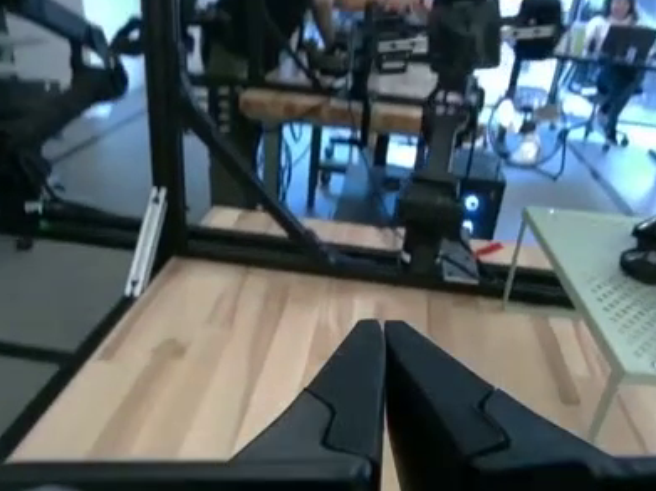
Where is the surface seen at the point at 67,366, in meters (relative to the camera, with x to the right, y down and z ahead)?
(-0.275, 0.128, 0.579)

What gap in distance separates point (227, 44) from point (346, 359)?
80.06 inches

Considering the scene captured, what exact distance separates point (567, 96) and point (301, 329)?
14.181 ft

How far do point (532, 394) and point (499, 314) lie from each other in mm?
157

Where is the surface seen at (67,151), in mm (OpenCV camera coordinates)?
(-1630, -588, 3465)

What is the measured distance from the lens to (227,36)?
1942 millimetres

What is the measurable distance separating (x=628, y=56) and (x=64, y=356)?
4.11 m

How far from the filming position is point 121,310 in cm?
67.3

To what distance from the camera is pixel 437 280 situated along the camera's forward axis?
765 mm

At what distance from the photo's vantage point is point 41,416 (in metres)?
0.51

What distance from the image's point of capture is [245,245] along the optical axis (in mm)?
821

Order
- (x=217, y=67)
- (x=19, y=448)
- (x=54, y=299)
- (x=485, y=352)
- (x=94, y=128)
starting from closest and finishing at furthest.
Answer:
(x=19, y=448), (x=485, y=352), (x=217, y=67), (x=54, y=299), (x=94, y=128)

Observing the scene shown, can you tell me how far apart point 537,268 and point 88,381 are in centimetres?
62.1

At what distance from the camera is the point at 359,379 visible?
77 mm

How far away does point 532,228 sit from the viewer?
62.8 centimetres

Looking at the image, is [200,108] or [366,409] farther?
[200,108]

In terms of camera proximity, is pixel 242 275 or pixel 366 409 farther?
pixel 242 275

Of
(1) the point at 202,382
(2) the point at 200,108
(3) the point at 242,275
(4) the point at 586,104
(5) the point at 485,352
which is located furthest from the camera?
(4) the point at 586,104

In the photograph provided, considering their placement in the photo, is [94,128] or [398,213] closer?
[398,213]

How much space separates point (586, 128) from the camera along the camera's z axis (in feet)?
14.20

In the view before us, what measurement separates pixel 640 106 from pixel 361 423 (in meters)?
5.14

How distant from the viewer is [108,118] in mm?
4151

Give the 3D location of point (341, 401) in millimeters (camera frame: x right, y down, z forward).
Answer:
(2, 20, 71)
